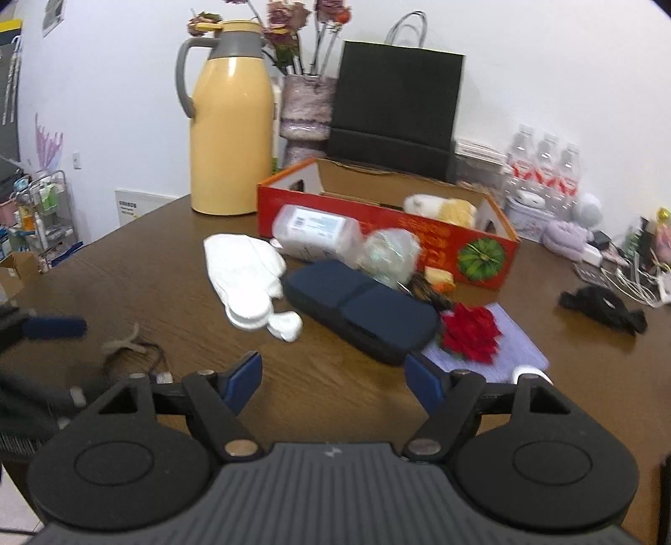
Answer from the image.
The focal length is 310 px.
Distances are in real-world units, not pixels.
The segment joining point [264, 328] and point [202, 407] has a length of 189 mm.
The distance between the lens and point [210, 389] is 79 mm.
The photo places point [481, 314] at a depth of 243 mm.
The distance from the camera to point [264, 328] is 256 mm.
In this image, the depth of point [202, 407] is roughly 69 mm.
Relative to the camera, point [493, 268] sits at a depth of 338 mm.
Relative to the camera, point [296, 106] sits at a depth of 568 mm.
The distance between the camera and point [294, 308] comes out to 283 mm.
